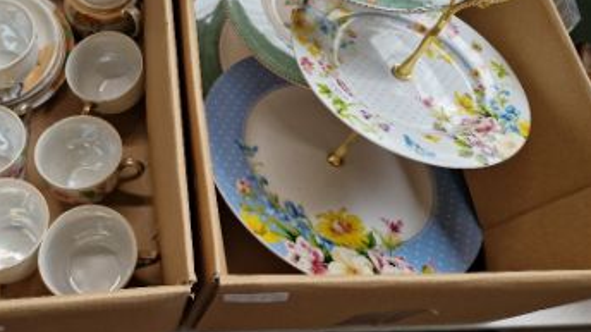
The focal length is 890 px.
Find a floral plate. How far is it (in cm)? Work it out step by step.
Location: (323, 193)
Edge pixels: (207, 114), (468, 265)
Apparent size = √((468 - 207)² + (265 - 114)²) = 302 px
Real size ≈ 27.4 cm
Depth = focal length × real size / apparent size = 890 × 27.4 / 302 = 80.7 cm
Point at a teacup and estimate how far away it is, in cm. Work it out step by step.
Location: (83, 159)
Edge pixels: (36, 147), (141, 174)
Apparent size = √((141 - 36)² + (174 - 147)²) = 108 px
Real size ≈ 10.2 cm
Depth = focal length × real size / apparent size = 890 × 10.2 / 108 = 84.1 cm
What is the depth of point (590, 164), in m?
0.70
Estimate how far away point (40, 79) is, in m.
0.85
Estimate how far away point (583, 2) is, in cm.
84.0
